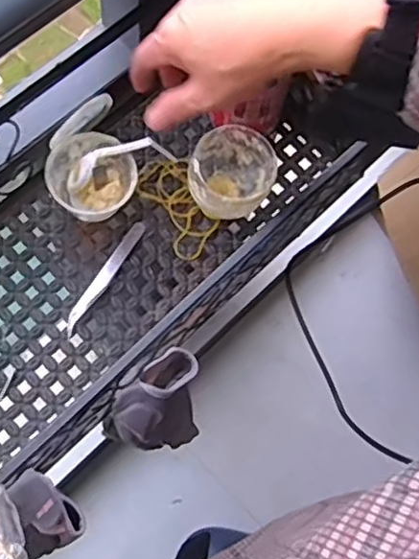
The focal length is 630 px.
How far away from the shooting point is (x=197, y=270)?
0.541 metres

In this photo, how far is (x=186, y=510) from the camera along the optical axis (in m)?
1.357

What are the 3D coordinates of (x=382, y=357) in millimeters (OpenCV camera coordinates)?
(447, 203, 1655)

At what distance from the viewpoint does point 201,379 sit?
1.415m

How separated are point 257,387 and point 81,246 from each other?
98.8cm

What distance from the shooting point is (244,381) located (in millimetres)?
1449

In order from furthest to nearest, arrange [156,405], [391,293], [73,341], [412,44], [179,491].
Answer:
[391,293] → [179,491] → [73,341] → [156,405] → [412,44]

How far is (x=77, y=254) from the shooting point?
21.04 inches

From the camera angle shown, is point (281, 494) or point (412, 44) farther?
point (281, 494)

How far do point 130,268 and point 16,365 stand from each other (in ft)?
0.403

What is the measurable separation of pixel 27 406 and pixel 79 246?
14.0 centimetres

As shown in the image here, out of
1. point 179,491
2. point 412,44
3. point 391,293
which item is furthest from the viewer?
point 391,293

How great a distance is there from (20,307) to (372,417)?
1.334 m

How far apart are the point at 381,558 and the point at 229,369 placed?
46.61 inches

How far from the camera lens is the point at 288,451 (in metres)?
1.439

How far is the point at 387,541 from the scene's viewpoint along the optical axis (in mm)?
265

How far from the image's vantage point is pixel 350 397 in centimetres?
167.4

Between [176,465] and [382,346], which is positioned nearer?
[176,465]

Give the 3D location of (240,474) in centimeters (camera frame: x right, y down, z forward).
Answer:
(6.7, 43.3, 139.0)

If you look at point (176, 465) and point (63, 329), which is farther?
point (176, 465)

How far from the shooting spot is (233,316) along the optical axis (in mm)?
1354

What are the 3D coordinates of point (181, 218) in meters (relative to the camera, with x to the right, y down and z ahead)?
(-0.025, -0.053, 0.553)

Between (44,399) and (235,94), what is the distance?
0.898ft
